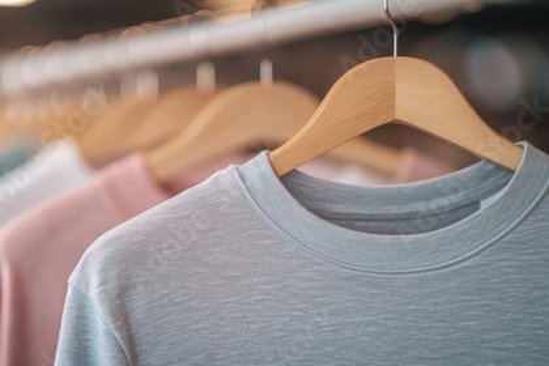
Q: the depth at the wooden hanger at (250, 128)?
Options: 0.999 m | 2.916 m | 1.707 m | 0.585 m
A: 0.999 m
